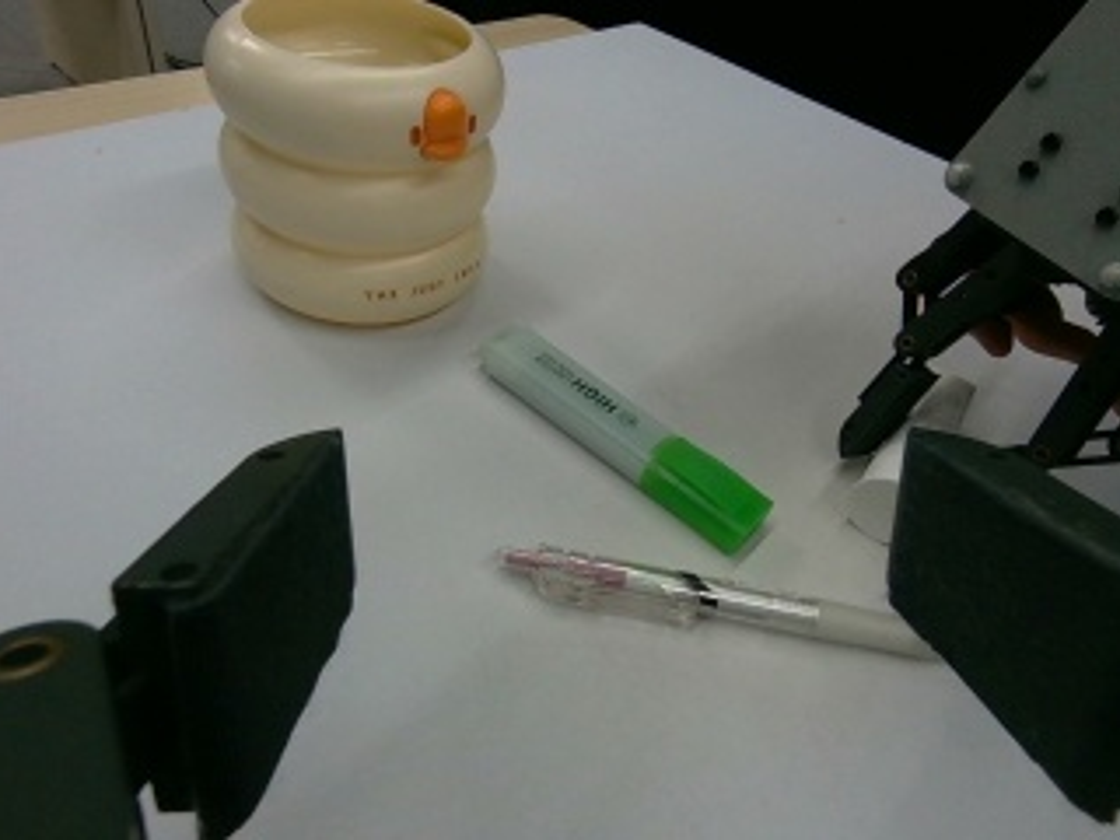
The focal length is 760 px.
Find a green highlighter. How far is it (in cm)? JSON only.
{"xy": [694, 484], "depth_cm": 25.1}
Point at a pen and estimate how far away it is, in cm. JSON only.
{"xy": [593, 582], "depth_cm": 22.6}
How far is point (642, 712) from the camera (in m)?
0.21
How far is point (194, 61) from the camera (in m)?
1.97
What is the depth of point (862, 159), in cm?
51.3
